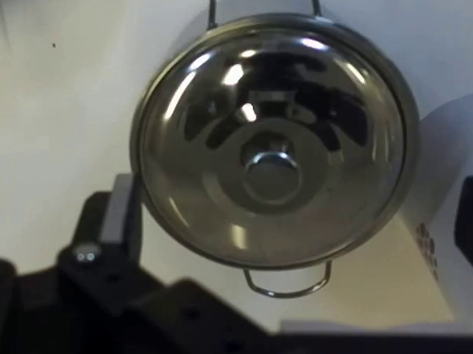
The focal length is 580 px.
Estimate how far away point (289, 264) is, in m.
0.201
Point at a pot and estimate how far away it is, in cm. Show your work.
Position in the image: (277, 123)
Edges: (198, 253), (346, 27)
Apparent span = √((346 - 198)² + (253 - 27)²) = 270 px
True span ≈ 9.0 cm
Distance from the camera = focal length × true span / apparent span = 580 × 9.0 / 270 = 19.3 cm
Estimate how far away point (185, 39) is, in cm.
25.4
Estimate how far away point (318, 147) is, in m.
0.181
